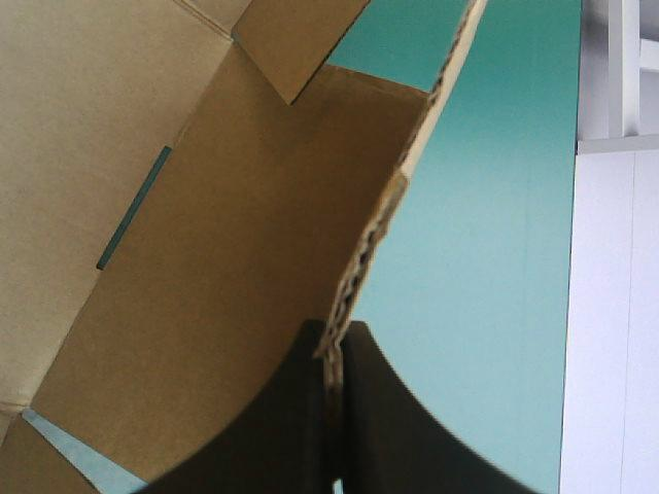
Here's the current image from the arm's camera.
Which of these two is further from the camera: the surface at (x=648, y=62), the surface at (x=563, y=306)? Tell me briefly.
The surface at (x=648, y=62), it's more distant.

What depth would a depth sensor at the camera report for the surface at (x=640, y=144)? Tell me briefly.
Depth: 1217 mm.

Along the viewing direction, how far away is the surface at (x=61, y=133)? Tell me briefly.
199 mm from the camera.

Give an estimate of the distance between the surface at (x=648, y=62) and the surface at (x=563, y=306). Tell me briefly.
Just about 1267 mm.

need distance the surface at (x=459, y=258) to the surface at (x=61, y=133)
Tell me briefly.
Roughly 235 mm.

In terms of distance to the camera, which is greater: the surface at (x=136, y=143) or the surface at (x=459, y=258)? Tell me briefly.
I'd go with the surface at (x=459, y=258).

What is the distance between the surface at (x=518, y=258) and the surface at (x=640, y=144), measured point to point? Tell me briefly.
1074 mm

